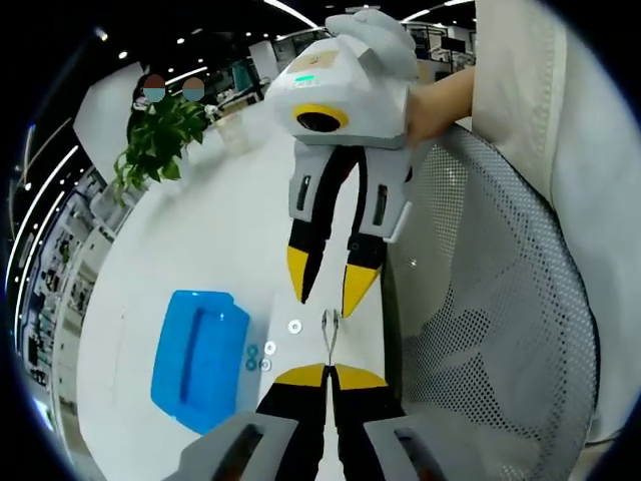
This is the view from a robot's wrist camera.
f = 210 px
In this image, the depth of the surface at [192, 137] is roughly 0.47 m.
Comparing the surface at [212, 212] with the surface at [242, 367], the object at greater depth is the surface at [212, 212].
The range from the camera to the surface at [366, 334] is 0.21 m.
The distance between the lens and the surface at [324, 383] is 0.08 m.
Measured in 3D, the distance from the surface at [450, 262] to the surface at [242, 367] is 0.27 m.
